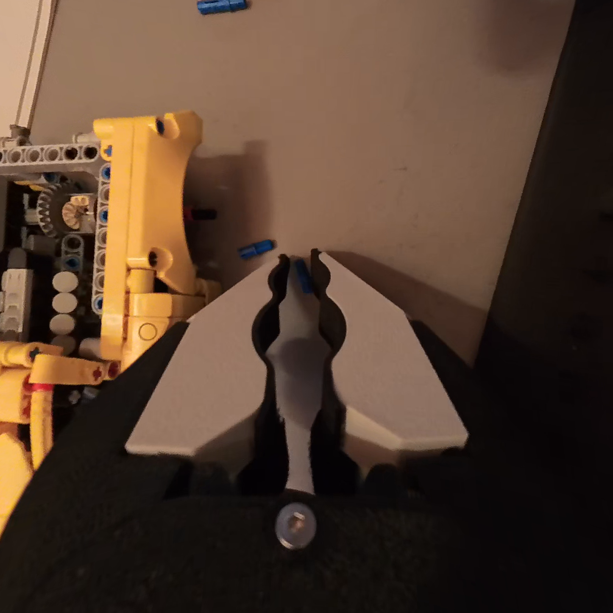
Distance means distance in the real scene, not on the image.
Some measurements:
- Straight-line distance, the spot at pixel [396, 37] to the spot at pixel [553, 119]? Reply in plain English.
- The Euclidean distance from the spot at pixel [396, 37] to the spot at pixel [553, 119] measures 3.1 inches.
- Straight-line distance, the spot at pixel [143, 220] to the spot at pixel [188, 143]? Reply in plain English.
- The Euclidean distance from the spot at pixel [143, 220] to the spot at pixel [188, 143] measures 1.4 inches.
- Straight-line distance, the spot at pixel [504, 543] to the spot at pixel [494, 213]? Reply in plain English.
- The Euclidean distance from the spot at pixel [504, 543] to the spot at pixel [494, 213] measures 5.2 inches.
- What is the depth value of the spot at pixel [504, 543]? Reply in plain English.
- The distance from the camera to the spot at pixel [504, 543] comes out to 2.0 inches.
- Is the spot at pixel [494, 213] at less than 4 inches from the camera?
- No
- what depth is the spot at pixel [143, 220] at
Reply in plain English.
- The spot at pixel [143, 220] lies at roughly 4.6 inches from the camera.
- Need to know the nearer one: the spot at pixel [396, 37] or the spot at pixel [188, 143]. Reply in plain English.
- Between the spot at pixel [396, 37] and the spot at pixel [188, 143], the lens is nearest to the spot at pixel [188, 143].
